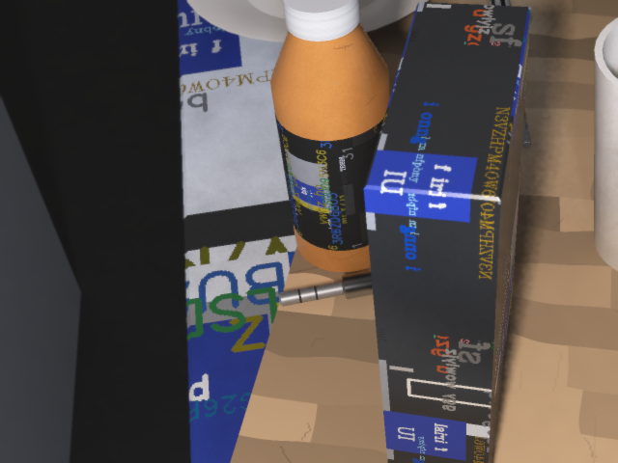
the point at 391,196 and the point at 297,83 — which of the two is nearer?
the point at 391,196

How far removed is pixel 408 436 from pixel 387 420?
11 mm

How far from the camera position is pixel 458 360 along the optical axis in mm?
320

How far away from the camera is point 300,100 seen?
40.4 cm

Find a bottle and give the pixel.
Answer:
(328, 127)

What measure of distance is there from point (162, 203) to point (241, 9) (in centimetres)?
127.6

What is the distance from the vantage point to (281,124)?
42.2cm

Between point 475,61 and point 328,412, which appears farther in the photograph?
point 328,412

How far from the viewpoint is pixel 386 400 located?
1.134ft

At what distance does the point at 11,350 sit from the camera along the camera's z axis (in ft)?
4.263

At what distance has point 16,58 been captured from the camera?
224.9cm

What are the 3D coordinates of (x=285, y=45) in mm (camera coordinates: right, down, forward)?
(-10, -75, 405)

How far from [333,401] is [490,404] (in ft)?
0.335

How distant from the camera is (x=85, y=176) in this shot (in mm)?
1945

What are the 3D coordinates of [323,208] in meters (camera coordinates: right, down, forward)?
(0.007, -0.010, 0.442)

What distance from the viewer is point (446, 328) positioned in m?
0.309

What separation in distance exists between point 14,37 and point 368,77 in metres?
2.068

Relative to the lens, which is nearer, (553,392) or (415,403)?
(415,403)
